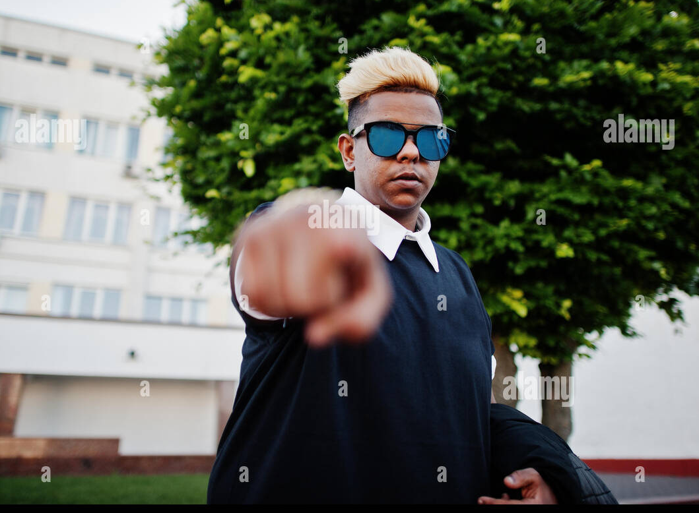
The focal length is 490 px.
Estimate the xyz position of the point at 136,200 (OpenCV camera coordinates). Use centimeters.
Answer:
(-764, -203, 1735)

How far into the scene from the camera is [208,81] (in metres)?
4.68

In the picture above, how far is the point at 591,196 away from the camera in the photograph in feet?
12.9

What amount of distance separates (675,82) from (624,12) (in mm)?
703

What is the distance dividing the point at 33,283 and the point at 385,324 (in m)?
17.2

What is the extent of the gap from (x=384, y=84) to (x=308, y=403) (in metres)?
1.14

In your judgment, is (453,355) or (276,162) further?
(276,162)

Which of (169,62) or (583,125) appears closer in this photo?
(583,125)

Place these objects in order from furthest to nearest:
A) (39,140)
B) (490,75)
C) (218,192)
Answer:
(39,140), (218,192), (490,75)

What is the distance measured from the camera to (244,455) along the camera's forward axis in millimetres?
1423

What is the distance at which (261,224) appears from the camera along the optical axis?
803mm

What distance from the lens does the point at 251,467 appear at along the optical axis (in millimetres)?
1397

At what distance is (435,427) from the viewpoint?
56.0 inches

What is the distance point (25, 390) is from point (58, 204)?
19.8ft

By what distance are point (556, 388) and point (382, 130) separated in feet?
18.6

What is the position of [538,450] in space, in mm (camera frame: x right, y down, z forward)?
(608, 622, 1579)

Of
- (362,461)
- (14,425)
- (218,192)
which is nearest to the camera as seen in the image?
(362,461)

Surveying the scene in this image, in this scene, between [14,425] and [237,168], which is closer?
[237,168]

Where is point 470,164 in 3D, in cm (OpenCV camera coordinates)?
(100, -76, 401)

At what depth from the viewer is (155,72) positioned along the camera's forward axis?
1727cm

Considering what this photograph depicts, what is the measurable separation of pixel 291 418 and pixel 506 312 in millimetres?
3502

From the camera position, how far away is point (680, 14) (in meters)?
4.30

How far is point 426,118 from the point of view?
69.8 inches
